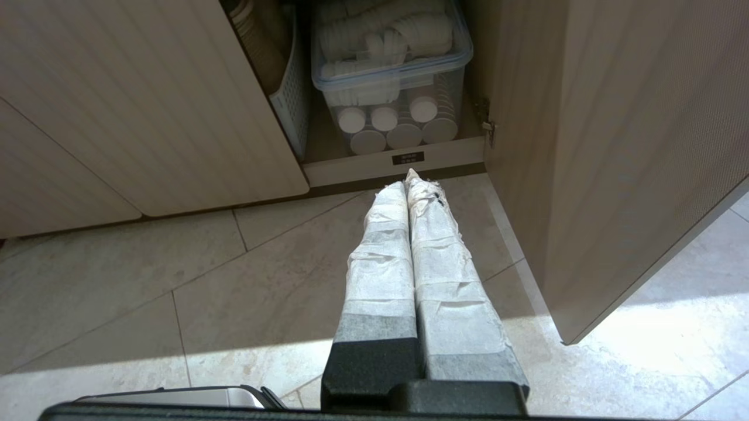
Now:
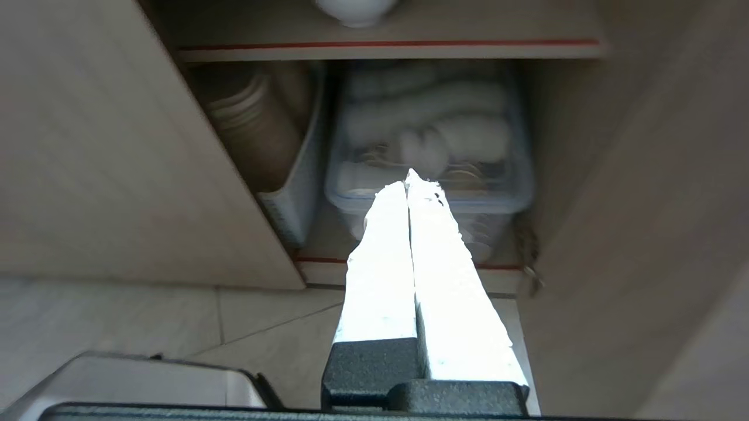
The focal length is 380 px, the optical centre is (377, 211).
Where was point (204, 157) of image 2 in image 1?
[218, 36]
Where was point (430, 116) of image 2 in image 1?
[387, 22]
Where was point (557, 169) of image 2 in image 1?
[486, 26]
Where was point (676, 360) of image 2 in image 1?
[562, 77]
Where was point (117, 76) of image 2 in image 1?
out of view
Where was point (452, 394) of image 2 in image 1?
on the gripper
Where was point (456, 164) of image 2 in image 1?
[412, 50]
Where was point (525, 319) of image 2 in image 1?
[493, 173]
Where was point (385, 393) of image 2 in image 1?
on the gripper
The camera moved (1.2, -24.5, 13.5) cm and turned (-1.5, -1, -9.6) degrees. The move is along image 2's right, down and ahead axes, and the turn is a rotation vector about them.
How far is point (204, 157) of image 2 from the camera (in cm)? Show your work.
In image 1: (218, 36)
Lens distortion: small
With the camera's turn undone = (218, 36) rotated by (1.5, 1, 9.6) degrees = (256, 1)
Disparity in y = 1 − 157 = -156 px
Pixels from centre = 1 − 211 = -210 px
Depth = (focal length × move down − pixels from centre × move ahead) / disparity = (380 × (-24.5) − (-210) × 13.5) / (-156) = (-9310 − (-2835)) / (-156) = -6475 / (-156) = 41.5 cm
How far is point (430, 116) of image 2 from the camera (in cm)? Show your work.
In image 1: (387, 22)
Lens distortion: small
With the camera's turn undone = (387, 22) rotated by (1.5, 1, 9.6) degrees = (426, 14)
Disparity in y = 14 − 116 = -102 px
Pixels from centre = 14 − 211 = -197 px
Depth = (focal length × move down − pixels from centre × move ahead) / disparity = (380 × (-24.5) − (-197) × 13.5) / (-102) = (-9310 − (-2659.5)) / (-102) = -6650.5 / (-102) = 65.2 cm
